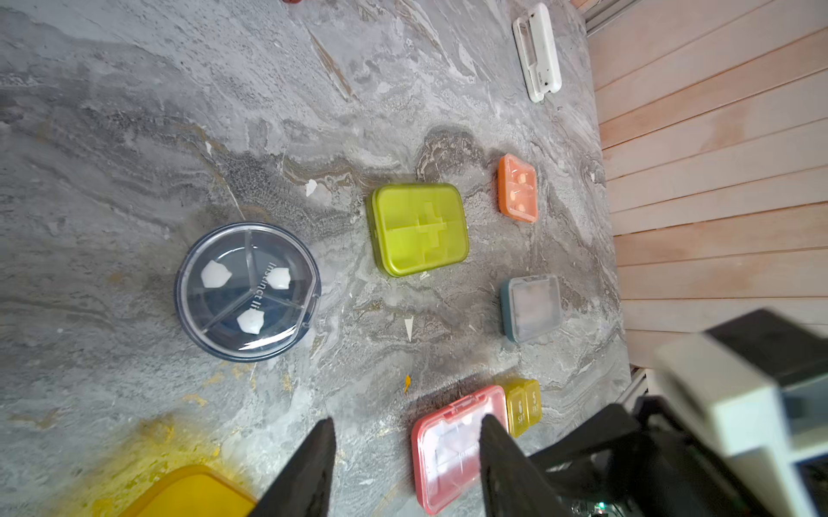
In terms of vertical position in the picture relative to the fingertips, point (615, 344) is further up.
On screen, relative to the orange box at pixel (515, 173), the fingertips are lower.
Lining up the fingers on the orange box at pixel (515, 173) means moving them 13 centimetres to the right and 2 centimetres up.
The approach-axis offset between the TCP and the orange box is 29 centimetres.
